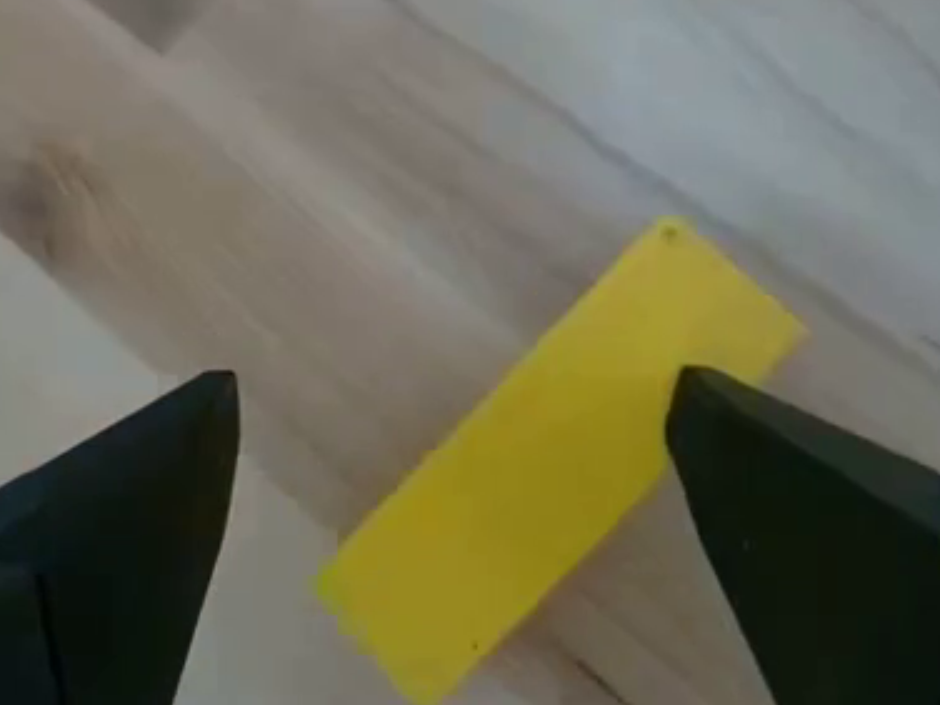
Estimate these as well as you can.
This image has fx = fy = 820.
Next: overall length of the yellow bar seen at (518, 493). 6.4 centimetres.
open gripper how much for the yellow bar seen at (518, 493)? 2.1 centimetres.
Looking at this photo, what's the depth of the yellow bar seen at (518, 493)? 9.9 centimetres.
